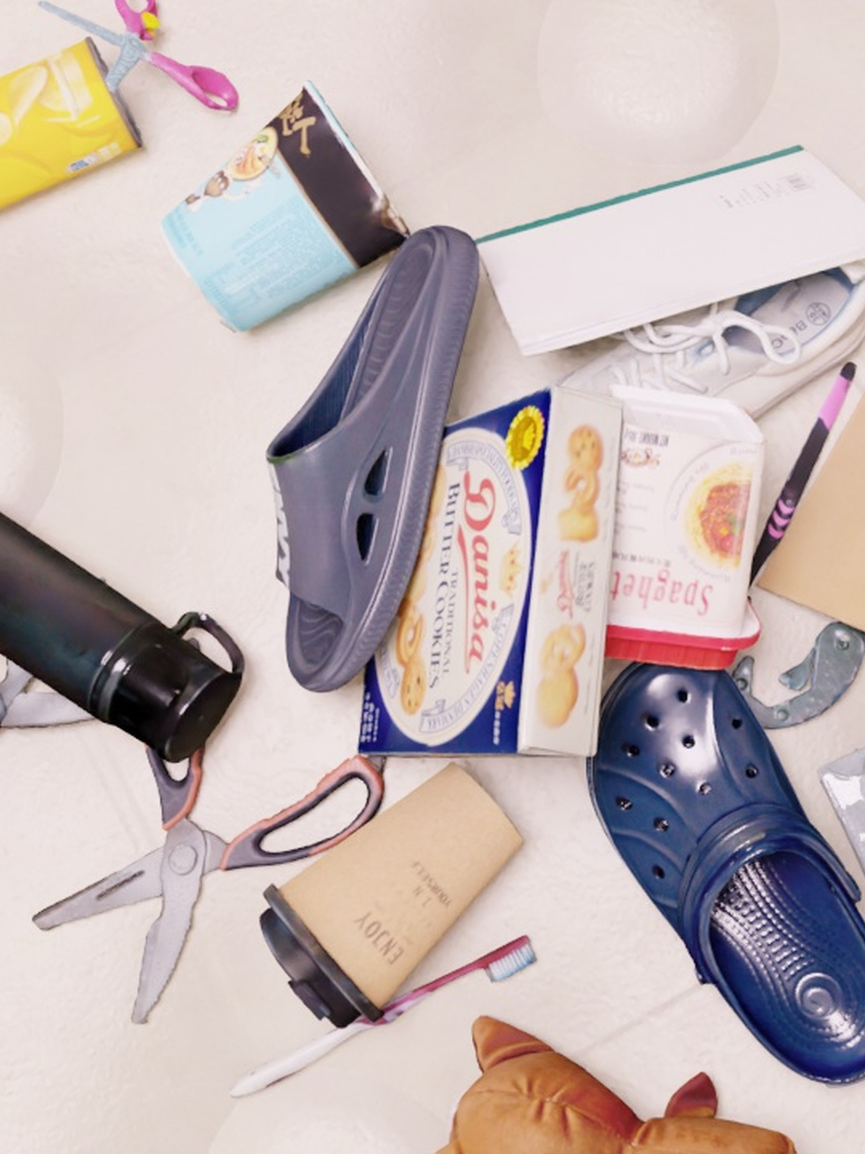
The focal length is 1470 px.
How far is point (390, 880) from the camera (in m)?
0.752
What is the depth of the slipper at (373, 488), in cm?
80.7
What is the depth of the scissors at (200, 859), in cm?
84.2
